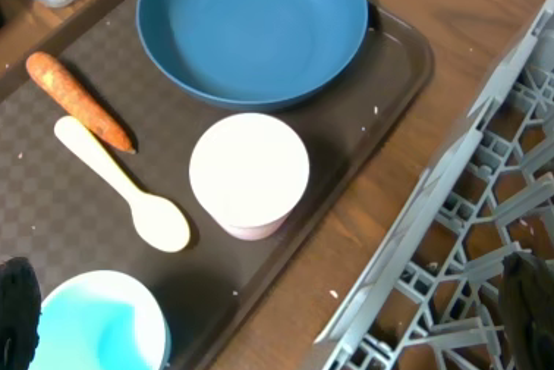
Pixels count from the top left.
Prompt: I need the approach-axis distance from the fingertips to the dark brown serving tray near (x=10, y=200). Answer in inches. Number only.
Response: 9.8

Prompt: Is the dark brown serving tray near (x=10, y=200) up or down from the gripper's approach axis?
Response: down

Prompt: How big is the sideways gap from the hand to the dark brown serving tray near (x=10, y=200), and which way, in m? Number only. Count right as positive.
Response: -0.202

